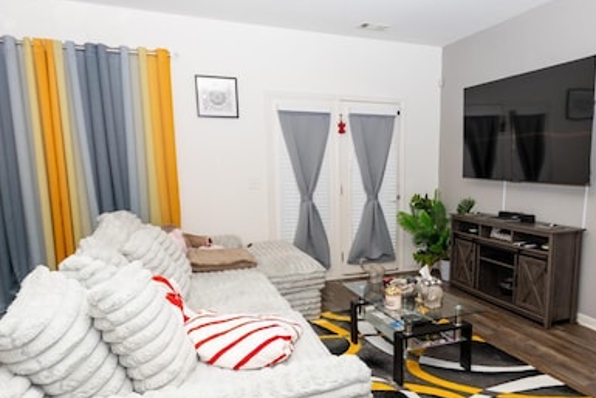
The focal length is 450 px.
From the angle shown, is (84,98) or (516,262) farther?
(84,98)

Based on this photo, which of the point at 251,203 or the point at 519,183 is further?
the point at 251,203

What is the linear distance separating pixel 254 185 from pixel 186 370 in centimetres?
308

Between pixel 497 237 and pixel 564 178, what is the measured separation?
768 mm

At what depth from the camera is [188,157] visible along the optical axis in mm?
4477

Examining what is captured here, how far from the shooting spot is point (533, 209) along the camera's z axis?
3771 millimetres

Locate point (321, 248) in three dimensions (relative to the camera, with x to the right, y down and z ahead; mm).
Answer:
(271, 538, 4833)

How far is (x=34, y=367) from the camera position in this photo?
1.32 meters

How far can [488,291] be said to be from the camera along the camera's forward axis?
3891 mm

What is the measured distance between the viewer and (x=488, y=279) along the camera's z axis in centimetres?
391

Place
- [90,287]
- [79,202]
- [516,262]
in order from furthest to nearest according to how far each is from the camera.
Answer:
[79,202] > [516,262] > [90,287]

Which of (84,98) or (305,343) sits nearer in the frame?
(305,343)

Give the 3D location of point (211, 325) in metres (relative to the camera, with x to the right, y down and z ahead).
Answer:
(-0.36, 0.56, 2.02)

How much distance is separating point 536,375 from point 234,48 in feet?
12.4

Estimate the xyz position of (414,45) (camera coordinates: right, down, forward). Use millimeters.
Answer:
(1304, -1675, 5021)

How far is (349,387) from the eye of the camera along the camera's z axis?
1.44 metres

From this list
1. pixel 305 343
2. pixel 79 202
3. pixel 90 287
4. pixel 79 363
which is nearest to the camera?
pixel 79 363

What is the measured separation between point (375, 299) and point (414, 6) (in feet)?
8.12

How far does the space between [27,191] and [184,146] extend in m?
1.26

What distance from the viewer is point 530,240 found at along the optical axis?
350cm

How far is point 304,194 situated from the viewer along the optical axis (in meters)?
4.78

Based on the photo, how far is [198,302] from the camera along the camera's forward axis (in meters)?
2.97

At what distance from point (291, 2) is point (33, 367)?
3347 mm
